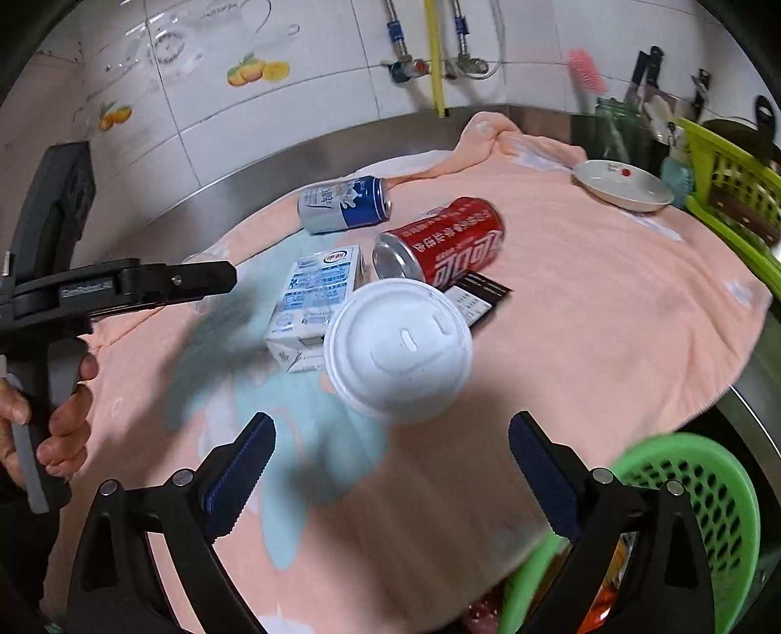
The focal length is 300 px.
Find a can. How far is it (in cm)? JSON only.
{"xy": [435, 247], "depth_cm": 21.2}
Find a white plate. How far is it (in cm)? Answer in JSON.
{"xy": [625, 186], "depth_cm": 34.5}
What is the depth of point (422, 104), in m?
0.445
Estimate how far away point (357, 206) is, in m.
0.337
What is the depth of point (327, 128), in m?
0.411
